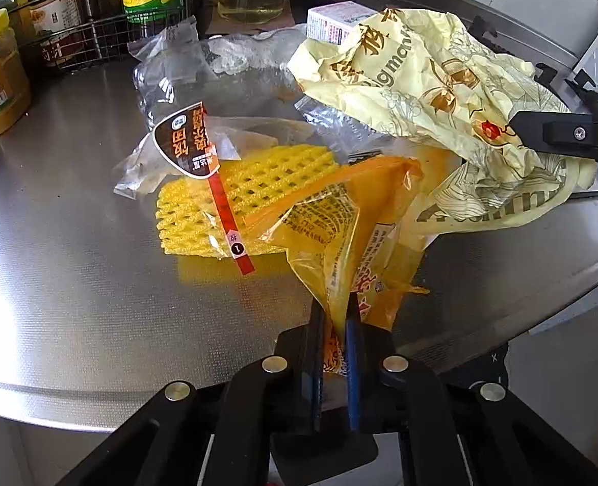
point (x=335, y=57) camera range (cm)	12
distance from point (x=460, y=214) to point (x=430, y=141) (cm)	3
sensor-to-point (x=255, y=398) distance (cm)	7
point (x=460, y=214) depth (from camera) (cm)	12
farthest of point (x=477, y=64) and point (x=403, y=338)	point (x=403, y=338)
